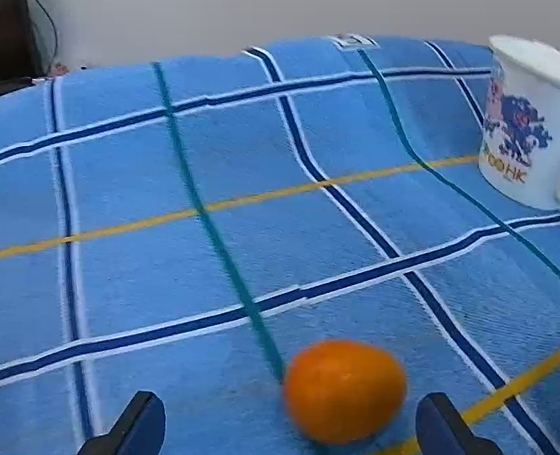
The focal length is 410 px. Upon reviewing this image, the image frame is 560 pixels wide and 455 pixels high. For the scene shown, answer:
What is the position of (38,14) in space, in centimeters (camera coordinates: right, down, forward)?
(-97.6, -91.5, 129.9)

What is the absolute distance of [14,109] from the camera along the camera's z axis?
0.24 m

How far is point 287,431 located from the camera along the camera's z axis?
0.425ft

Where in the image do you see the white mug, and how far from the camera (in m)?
(544, 125), 0.199 m

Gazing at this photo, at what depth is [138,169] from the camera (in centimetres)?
24.1

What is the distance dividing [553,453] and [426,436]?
0.233 feet

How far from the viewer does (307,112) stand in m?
0.27

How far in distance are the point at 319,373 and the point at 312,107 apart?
19.8cm

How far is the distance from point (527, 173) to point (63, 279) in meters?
0.28

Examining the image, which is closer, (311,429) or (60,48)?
(311,429)

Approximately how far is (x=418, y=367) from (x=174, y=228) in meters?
0.14

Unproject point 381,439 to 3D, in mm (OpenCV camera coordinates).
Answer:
(36, 73, 126)

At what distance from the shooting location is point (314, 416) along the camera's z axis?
0.12 meters

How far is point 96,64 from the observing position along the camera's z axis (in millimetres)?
1418

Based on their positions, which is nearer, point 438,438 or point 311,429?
point 438,438

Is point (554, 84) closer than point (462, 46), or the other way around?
point (554, 84)

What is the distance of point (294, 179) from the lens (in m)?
0.25

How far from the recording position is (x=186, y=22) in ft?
4.02

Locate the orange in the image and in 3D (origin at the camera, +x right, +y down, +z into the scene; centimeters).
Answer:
(344,389), at (2.0, 4.8, 11.5)
